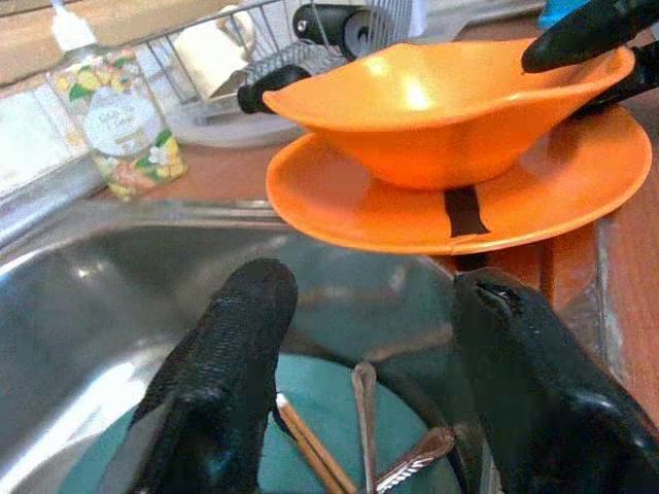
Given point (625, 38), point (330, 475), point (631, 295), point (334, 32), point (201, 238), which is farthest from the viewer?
point (334, 32)

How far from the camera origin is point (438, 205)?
225mm

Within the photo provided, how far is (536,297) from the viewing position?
0.259 feet

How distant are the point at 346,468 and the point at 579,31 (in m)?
0.277

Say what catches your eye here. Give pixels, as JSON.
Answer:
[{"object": "spoon", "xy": [408, 463]}]

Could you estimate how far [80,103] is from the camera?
353mm

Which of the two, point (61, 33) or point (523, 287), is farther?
point (61, 33)

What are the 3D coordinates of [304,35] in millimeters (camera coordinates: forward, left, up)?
(606, 42, 309)

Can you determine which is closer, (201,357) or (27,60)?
(201,357)

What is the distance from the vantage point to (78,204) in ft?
1.318

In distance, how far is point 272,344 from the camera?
8.0 cm

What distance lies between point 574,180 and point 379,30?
0.408 m

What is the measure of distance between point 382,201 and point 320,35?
437mm

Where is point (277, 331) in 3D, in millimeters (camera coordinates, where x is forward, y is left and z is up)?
(84, 11, -17)

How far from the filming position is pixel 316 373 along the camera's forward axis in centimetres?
32.0

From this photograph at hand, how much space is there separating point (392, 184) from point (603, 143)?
4.77 inches

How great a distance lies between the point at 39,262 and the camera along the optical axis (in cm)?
33.7

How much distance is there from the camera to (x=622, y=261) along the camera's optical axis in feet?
0.601
